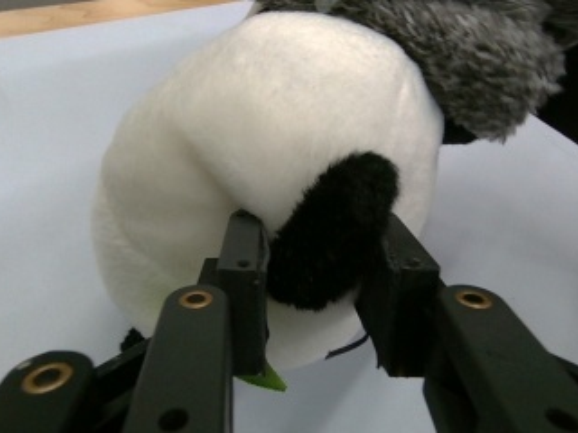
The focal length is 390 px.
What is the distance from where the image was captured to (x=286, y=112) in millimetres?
109

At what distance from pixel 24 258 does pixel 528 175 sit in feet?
1.387

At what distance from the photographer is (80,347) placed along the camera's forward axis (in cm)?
16.7

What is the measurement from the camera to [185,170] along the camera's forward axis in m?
0.098

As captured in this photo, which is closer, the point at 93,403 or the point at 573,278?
the point at 93,403

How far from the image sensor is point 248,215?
0.099m

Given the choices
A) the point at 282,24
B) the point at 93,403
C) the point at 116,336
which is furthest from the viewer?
the point at 116,336

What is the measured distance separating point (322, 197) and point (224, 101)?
40 mm

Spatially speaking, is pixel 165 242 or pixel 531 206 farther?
pixel 531 206

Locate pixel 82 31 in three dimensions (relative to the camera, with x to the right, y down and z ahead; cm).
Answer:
(-16.9, -15.2, 31.1)

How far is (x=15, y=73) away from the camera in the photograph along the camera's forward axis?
0.258 m

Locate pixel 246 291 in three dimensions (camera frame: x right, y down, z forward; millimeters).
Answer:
(-8, 14, 75)

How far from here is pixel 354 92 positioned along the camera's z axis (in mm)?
111

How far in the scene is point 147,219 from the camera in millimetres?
108

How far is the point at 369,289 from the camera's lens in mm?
90

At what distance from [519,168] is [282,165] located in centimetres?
38.2

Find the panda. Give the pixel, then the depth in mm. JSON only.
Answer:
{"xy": [255, 136], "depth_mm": 98}

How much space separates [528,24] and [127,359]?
0.515ft
